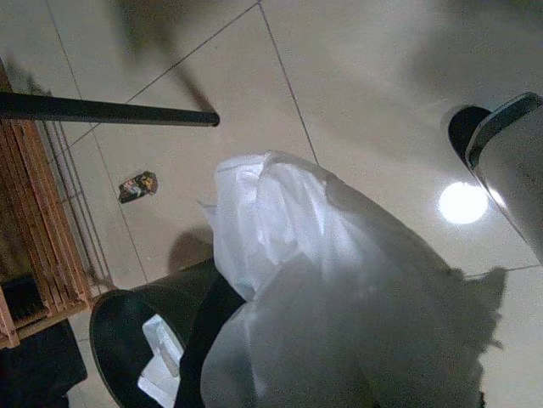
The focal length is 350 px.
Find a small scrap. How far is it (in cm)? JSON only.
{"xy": [137, 184], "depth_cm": 83.2}
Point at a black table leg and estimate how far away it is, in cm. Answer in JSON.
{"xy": [102, 110], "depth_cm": 44.3}
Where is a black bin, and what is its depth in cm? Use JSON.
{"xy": [119, 332], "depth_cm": 70.3}
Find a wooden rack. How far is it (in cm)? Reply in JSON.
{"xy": [33, 221], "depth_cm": 94.2}
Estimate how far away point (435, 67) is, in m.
0.51
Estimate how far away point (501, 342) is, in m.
0.53
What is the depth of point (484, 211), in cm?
51.2
